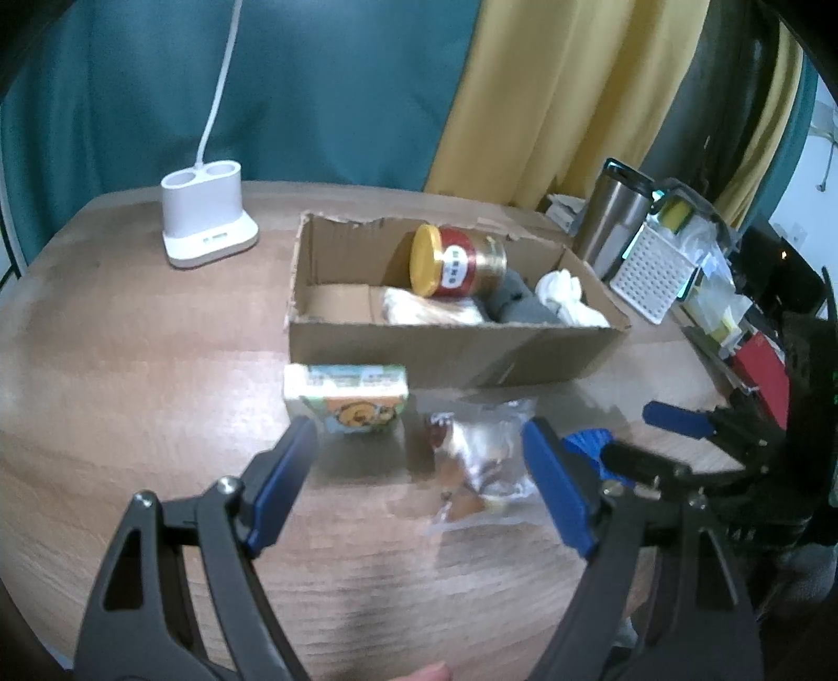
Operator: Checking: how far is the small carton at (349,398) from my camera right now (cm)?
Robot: Around 15.3cm.
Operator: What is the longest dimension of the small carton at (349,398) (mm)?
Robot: Around 61mm.
